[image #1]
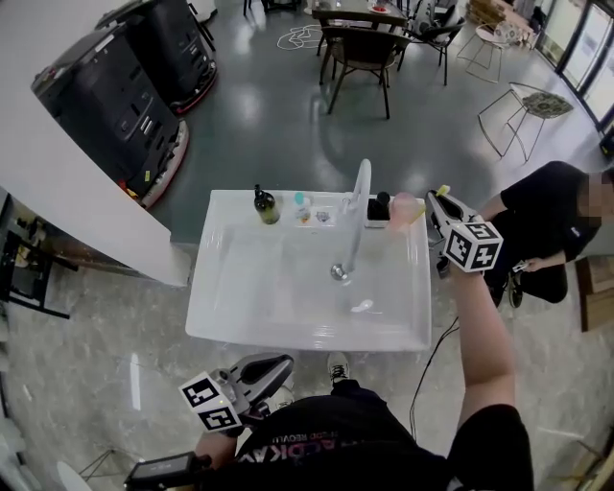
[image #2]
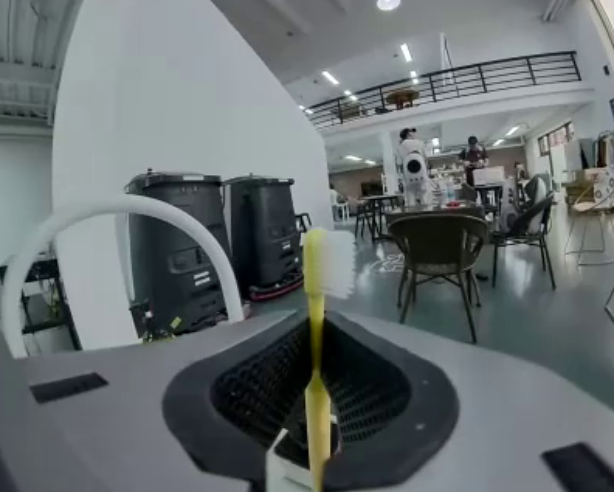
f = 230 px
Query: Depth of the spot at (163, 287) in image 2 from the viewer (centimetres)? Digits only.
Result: 123
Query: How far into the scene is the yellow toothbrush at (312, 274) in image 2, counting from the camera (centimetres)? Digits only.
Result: 11
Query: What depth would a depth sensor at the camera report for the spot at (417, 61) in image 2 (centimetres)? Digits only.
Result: 410
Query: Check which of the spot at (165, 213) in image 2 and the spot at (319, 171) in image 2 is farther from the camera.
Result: spot at (319, 171) in image 2
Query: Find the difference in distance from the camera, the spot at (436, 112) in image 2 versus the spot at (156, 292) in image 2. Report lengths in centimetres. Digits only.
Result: 289
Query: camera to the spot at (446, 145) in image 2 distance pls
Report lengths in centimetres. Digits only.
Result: 470
